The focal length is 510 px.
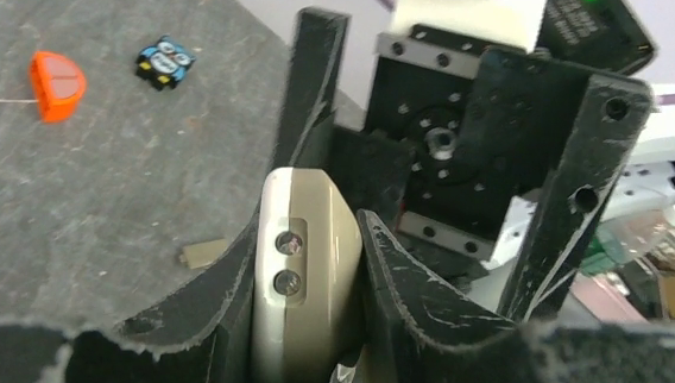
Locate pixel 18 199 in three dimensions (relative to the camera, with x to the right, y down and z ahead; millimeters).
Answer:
(-279, 7, 438)

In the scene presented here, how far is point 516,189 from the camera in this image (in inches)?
8.61

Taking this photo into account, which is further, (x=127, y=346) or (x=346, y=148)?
(x=346, y=148)

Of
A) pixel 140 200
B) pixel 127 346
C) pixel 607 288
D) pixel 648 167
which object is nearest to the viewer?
pixel 127 346

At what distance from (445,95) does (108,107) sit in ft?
1.42

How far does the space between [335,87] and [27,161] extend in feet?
1.23

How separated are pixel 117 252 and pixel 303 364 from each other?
421 mm

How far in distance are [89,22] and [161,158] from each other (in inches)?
7.56

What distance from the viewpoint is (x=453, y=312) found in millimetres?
79

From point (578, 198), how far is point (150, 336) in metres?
0.16

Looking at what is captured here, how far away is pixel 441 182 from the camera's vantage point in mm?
234

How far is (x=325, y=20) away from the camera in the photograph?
0.21 meters

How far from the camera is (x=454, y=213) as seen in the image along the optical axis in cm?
23.8

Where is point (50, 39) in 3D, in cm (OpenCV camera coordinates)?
(-31.2, -16.4, 53.4)

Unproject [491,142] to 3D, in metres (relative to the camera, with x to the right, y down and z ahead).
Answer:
(0.063, -0.020, 0.211)

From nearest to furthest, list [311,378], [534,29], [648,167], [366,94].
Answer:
[311,378]
[534,29]
[648,167]
[366,94]

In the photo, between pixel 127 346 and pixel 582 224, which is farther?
pixel 582 224

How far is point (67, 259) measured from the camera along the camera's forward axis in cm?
44.0

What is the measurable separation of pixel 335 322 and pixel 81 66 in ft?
1.79

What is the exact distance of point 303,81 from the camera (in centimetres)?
20.9

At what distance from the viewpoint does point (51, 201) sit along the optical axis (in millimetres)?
453

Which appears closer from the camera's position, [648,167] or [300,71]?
[300,71]

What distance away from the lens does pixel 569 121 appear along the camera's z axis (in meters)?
0.19
